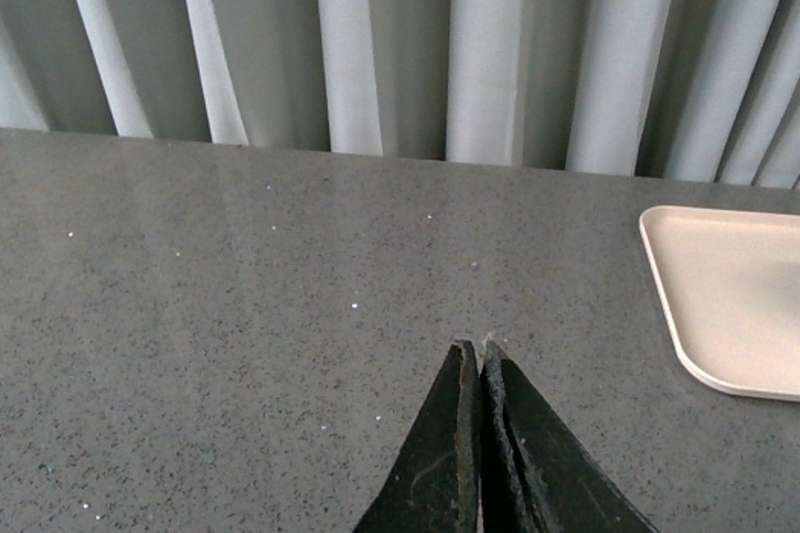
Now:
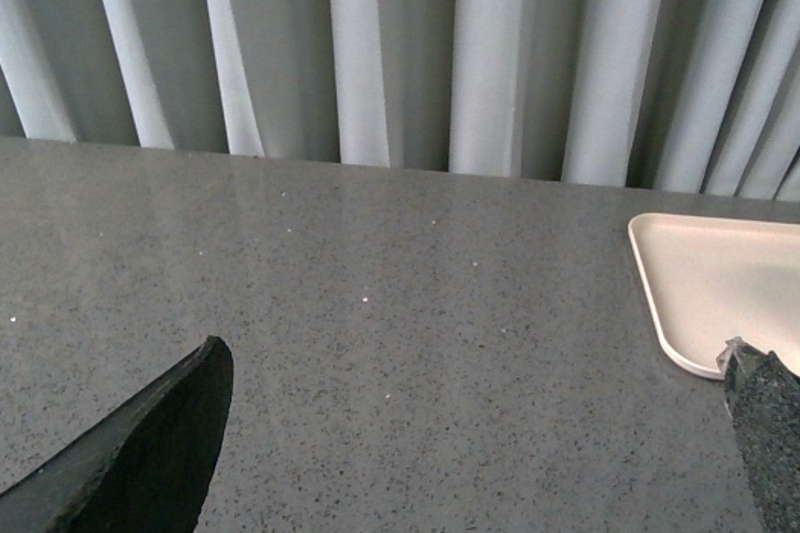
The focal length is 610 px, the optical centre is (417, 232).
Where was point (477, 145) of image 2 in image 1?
[476, 130]
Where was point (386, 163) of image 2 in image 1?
[379, 151]
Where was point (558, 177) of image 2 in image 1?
[563, 165]
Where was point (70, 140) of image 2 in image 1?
[42, 129]
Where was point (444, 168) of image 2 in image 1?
[440, 155]
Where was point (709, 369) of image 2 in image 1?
[730, 384]
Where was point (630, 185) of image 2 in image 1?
[639, 173]
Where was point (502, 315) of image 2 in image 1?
[503, 323]
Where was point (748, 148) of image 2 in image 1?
[768, 135]
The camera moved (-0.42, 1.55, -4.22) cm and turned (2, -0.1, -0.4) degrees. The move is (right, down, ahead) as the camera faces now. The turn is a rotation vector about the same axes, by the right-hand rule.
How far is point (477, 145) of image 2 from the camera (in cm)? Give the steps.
In image 1: (476, 130)
Lens distortion: small
With the camera's turn undone = (476, 130) rotated by (-2, 0.1, 0.4) degrees = (477, 152)
Shift in y = 152 - 145 = 7 px, too small to triangulate
Estimated depth ≈ 68.2 cm
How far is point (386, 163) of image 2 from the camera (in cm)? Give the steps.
In image 1: (379, 151)
Lens distortion: small
With the camera's turn undone = (379, 151) rotated by (-2, 0.1, 0.4) degrees = (381, 172)
Shift in y = 172 - 163 = 9 px, too small to triangulate
Estimated depth ≈ 70.5 cm
